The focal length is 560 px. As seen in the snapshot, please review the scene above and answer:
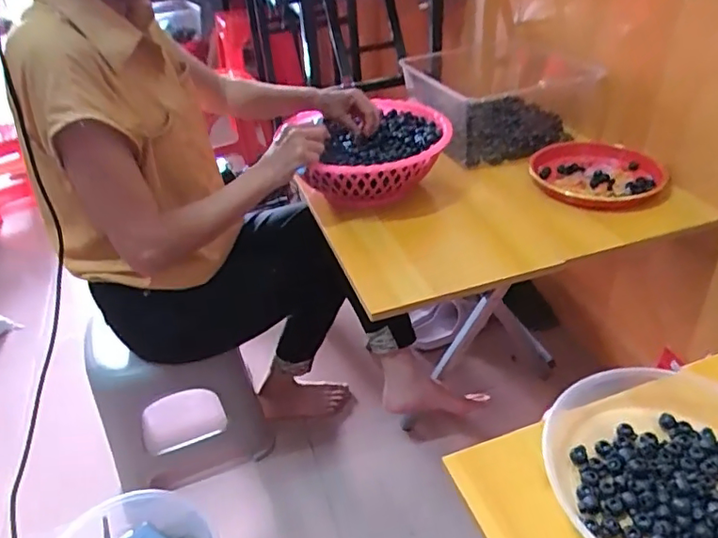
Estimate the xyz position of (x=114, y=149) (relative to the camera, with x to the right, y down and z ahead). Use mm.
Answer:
(-296, -145, 676)

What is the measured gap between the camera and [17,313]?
1759mm

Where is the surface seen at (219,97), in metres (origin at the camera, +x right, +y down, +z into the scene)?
(-0.256, -0.316, 1.025)

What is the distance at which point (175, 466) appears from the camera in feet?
3.584

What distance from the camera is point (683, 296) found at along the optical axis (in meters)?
1.081

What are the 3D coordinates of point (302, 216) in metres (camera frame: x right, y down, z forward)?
(-0.103, -0.095, 1.020)

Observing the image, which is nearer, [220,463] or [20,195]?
[220,463]

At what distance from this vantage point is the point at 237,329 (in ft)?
3.341

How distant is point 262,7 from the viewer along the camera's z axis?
250.9 cm

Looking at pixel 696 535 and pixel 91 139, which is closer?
pixel 696 535

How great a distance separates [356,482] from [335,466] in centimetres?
5.4

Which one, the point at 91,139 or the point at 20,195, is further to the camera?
the point at 20,195

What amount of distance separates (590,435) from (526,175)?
0.554 m

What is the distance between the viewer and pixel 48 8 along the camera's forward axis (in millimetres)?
687

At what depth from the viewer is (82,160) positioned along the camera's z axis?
69.9 cm

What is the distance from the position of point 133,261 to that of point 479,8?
1.505 metres

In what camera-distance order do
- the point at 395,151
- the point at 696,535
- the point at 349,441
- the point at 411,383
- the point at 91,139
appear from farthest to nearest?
the point at 349,441
the point at 411,383
the point at 395,151
the point at 91,139
the point at 696,535

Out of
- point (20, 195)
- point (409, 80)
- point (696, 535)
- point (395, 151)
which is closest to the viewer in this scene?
point (696, 535)

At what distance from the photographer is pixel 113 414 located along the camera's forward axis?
1042 mm

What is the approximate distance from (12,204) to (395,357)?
1777 mm

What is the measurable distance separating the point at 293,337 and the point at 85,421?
673 millimetres

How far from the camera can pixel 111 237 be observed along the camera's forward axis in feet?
2.554

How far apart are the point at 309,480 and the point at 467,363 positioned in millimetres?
448
